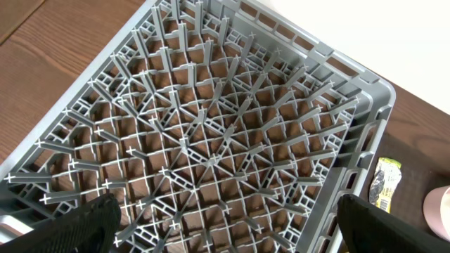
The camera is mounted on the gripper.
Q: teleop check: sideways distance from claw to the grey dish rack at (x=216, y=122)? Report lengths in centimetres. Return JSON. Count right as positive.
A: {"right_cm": -2}
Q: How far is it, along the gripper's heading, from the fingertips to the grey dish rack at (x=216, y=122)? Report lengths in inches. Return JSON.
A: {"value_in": 13}
